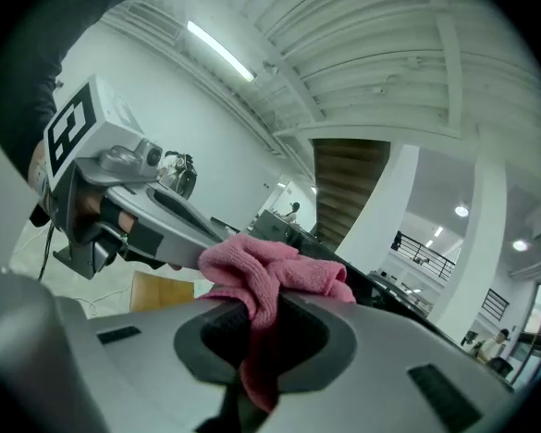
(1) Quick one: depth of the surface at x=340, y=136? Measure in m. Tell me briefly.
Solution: Roughly 1.71 m.
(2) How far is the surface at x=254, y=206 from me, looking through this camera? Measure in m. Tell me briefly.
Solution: About 3.88 m from the camera.
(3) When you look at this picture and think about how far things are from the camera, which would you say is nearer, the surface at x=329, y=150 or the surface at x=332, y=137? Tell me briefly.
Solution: the surface at x=332, y=137
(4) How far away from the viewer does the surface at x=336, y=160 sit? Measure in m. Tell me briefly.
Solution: Approximately 2.27 m.
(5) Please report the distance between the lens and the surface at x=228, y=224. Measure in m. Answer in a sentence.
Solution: The camera is 3.68 m from the surface at x=228, y=224.
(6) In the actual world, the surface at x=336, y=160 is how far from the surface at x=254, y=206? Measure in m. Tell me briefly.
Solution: 2.39 m or so.
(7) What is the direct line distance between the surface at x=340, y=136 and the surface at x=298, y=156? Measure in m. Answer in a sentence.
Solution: They're about 1.42 m apart.
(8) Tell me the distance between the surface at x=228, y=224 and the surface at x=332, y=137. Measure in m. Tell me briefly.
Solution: 3.09 m
